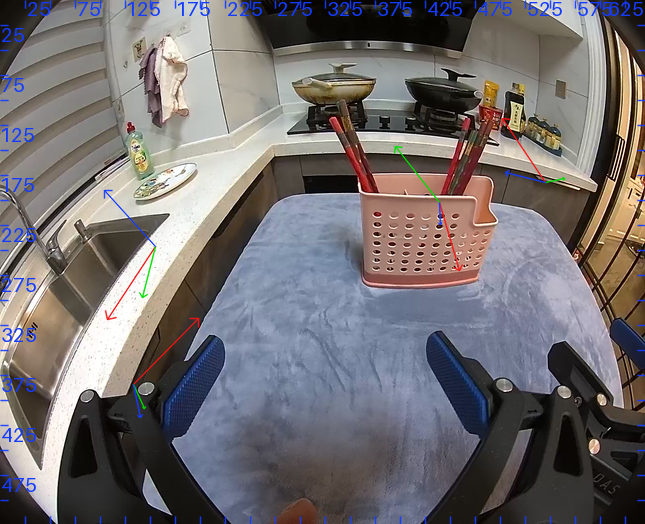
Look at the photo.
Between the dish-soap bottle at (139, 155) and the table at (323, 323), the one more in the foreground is the table.
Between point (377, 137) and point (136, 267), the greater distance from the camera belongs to point (377, 137).
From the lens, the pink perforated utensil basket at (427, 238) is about 28.2 cm away.
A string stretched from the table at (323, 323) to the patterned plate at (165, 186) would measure 55.0 cm.
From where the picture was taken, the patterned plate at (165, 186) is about 54.1 cm away.
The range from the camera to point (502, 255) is 35.7 cm.
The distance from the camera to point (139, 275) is 31.2 cm.
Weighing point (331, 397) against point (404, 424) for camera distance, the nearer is point (404, 424).
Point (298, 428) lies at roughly 21.8 cm from the camera.
